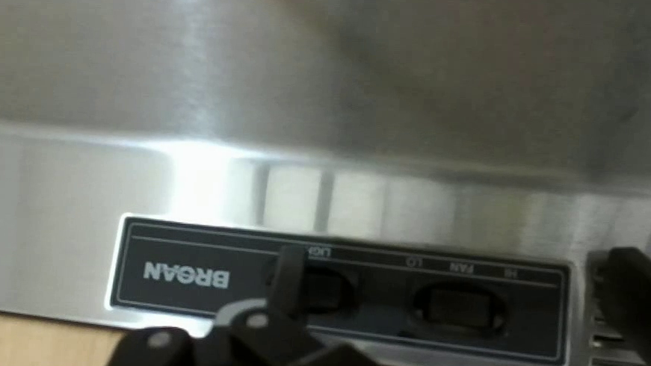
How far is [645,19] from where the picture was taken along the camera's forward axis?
0.356 feet

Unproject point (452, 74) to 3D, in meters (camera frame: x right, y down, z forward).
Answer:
(0.031, -0.027, 0.135)

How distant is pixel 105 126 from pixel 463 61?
12.4cm

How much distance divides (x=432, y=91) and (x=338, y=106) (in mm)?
28

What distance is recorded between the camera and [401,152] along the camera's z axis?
0.558 ft

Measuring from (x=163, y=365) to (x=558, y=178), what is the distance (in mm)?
123

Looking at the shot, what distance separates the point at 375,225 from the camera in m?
0.172

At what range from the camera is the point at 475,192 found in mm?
168

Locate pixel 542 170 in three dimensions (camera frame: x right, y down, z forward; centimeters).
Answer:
(6.6, -0.4, 16.3)

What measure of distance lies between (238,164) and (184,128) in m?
0.021

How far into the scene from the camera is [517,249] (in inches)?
6.39

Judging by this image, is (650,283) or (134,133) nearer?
(650,283)

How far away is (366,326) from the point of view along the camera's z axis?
166 millimetres

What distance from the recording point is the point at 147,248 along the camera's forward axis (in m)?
0.185

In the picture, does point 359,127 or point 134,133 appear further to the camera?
point 134,133

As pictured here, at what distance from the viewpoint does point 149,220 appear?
187 mm

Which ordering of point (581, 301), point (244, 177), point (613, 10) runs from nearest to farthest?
point (613, 10), point (581, 301), point (244, 177)

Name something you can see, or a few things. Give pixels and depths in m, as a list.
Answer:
- black Broan control panel [523,316]: 0.158 m
- light switch [326,290]: 0.169 m
- fan switch [460,309]: 0.157 m
